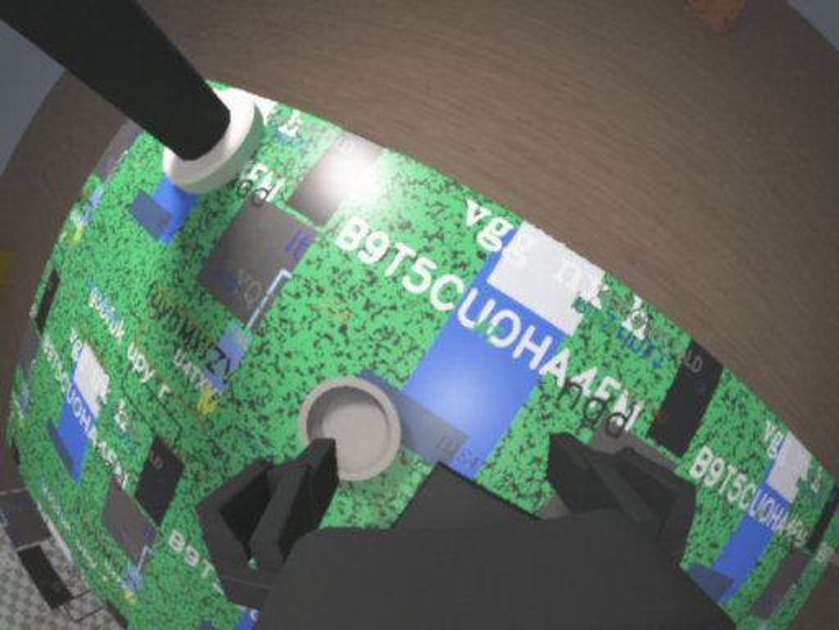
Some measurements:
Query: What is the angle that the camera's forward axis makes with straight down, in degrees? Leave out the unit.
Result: 10
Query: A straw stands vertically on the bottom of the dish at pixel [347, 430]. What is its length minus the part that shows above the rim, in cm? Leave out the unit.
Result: 1.1
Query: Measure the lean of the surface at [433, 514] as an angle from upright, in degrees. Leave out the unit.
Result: 90
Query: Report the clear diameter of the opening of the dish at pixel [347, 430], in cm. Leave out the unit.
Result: 4.6
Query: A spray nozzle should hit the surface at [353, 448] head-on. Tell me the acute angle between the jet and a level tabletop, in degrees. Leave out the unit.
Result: 88
